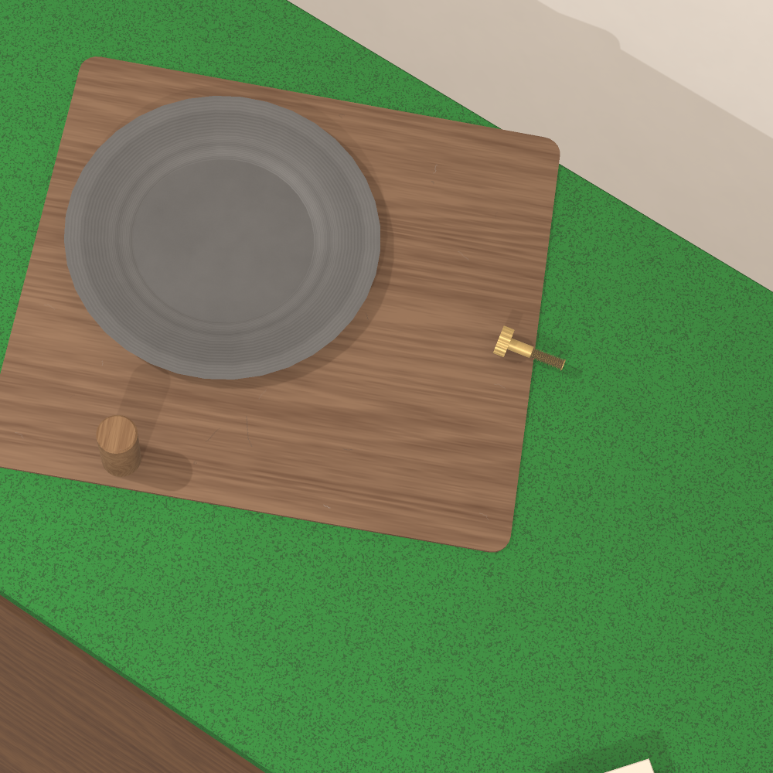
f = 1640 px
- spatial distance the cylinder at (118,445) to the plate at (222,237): 0.22 meters
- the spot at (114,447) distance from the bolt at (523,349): 0.34 meters
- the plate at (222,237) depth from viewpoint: 1.34 meters
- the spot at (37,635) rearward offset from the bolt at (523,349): 0.65 meters
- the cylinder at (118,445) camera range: 1.21 meters
